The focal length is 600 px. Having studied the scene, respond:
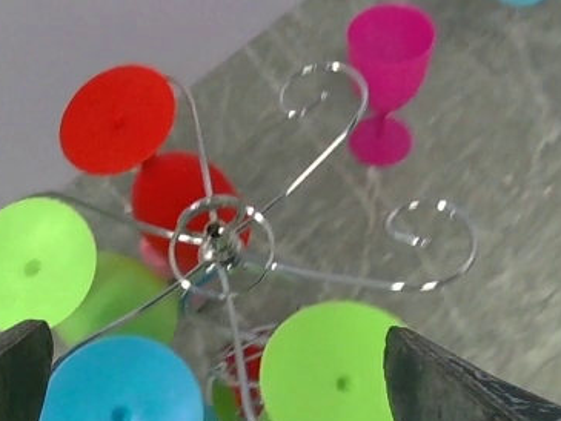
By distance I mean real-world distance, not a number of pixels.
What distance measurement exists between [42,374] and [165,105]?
23.6 centimetres

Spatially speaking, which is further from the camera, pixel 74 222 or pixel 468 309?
pixel 468 309

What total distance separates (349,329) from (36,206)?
0.584ft

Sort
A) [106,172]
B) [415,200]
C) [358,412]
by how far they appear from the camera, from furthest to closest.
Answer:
[415,200]
[106,172]
[358,412]

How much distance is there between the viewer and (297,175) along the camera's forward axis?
28.68 inches

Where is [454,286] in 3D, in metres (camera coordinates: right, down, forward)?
(0.179, 0.080, 0.639)

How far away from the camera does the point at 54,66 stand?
0.644m

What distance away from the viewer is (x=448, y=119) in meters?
0.751

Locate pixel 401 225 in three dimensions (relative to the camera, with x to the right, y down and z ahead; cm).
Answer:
(13.2, 1.7, 68.1)

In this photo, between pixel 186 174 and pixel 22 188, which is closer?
pixel 186 174

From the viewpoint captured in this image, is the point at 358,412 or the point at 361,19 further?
the point at 361,19

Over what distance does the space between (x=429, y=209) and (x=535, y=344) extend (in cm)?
17.9

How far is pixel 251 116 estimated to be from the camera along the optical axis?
2.572 ft

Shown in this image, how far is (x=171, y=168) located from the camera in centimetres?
40.6

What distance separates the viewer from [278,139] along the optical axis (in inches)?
29.93

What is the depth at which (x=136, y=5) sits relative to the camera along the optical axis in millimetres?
678

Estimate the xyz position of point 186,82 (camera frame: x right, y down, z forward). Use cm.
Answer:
(-12.6, -16.9, 80.9)

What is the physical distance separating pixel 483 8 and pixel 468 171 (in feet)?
0.857

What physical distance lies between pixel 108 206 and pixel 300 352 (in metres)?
0.520

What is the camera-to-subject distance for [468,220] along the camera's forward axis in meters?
0.668

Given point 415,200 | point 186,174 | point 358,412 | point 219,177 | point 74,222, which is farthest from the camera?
point 415,200

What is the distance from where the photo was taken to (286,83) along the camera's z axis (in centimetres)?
80.4

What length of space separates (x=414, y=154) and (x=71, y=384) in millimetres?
547
